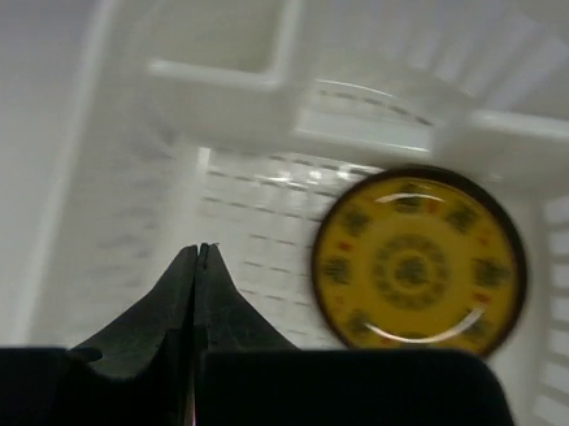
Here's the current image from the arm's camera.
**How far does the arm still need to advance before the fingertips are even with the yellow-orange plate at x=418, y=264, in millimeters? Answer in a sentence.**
The gripper's remaining advance to be level with the yellow-orange plate at x=418, y=264 is 108 mm.

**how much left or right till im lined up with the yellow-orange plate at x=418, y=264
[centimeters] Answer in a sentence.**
Compared with the fingertips, the yellow-orange plate at x=418, y=264 sits off to the side by 15 cm right.

